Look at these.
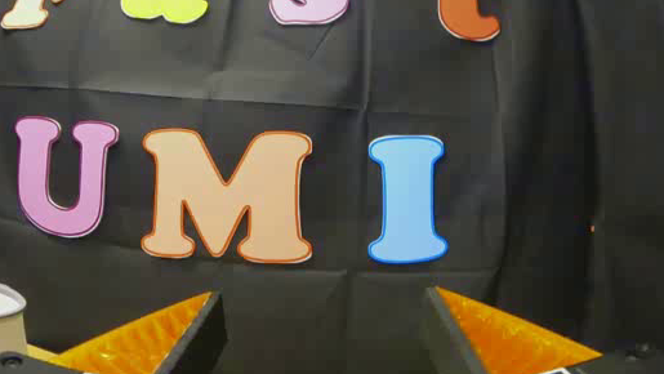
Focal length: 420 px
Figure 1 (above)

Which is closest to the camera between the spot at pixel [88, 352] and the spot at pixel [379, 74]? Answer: Between the spot at pixel [88, 352] and the spot at pixel [379, 74], the one that comes first in depth is the spot at pixel [88, 352].
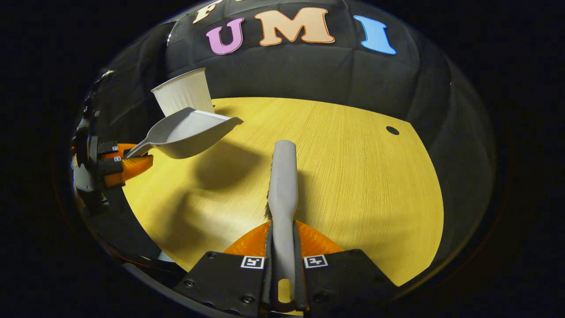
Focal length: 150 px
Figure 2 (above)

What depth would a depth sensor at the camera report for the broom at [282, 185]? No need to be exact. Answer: The distance from the camera to the broom at [282, 185] is 14 centimeters.
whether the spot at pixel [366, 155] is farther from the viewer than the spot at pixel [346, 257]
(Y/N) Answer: Y
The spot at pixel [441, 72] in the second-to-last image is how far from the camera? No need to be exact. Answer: The estimated depth of the spot at pixel [441, 72] in the second-to-last image from the camera is 92 centimeters.
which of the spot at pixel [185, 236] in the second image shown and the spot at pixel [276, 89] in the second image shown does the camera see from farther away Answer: Of the two, the spot at pixel [185, 236] in the second image shown and the spot at pixel [276, 89] in the second image shown, the farther is the spot at pixel [276, 89] in the second image shown.
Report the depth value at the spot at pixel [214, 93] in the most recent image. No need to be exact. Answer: The spot at pixel [214, 93] in the most recent image has a depth from the camera of 62 centimeters.
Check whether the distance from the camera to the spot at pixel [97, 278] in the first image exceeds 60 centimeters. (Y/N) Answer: Y
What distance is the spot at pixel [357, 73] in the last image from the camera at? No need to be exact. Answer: The depth of the spot at pixel [357, 73] in the last image is 35 centimeters.
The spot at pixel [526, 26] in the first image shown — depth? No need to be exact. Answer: Seen from the camera, the spot at pixel [526, 26] in the first image shown lies at a depth of 96 centimeters.
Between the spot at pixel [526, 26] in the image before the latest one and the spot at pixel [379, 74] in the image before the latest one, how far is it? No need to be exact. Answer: As the crow flies, the spot at pixel [379, 74] in the image before the latest one to the spot at pixel [526, 26] in the image before the latest one is 48 centimeters.
